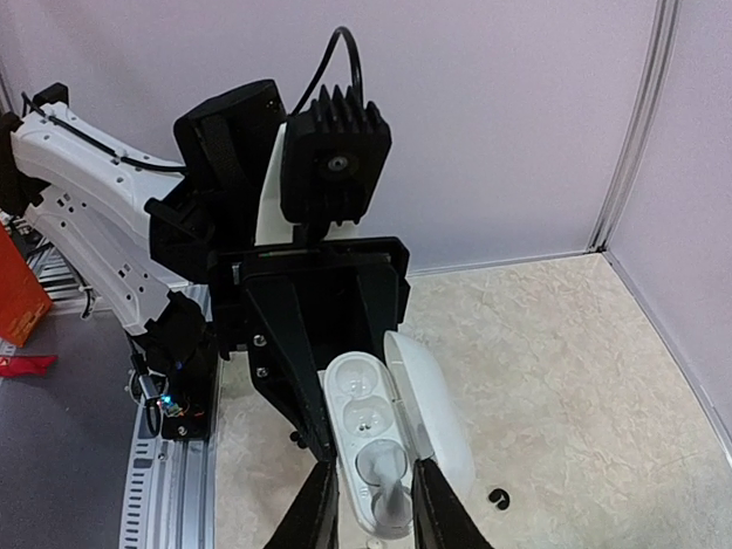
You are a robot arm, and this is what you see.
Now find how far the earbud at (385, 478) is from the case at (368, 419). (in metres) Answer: 0.021 metres.
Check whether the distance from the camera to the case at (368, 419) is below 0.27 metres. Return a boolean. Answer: True
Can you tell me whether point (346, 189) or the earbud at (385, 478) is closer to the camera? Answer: The earbud at (385, 478).
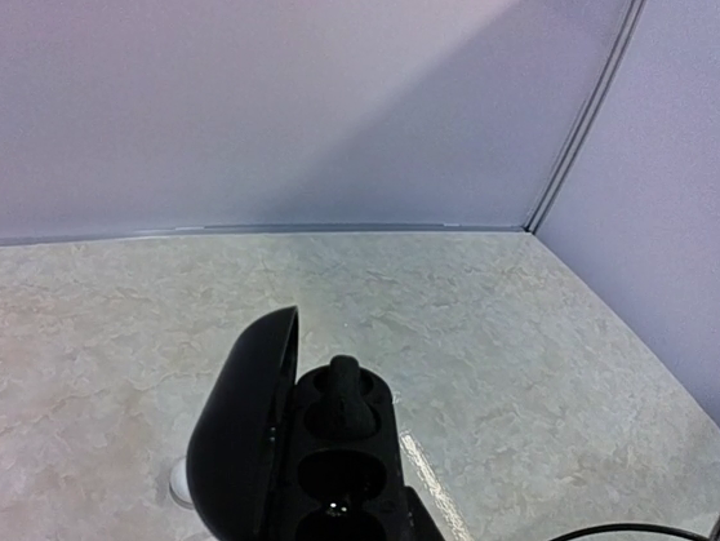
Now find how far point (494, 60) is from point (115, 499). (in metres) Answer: 0.800 metres.
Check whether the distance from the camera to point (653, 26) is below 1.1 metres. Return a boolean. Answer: True
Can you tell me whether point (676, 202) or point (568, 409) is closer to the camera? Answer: Point (568, 409).
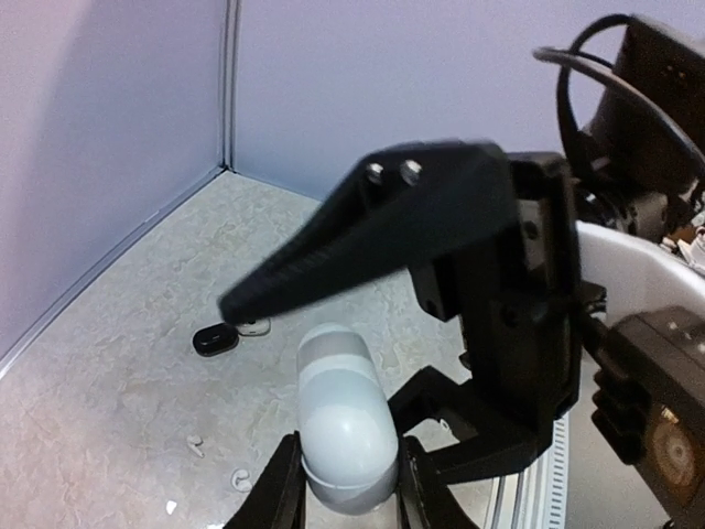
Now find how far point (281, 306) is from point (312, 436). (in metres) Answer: 0.032 metres.
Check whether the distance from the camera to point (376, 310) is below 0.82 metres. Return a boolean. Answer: True
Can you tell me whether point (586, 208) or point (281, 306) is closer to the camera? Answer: Point (281, 306).
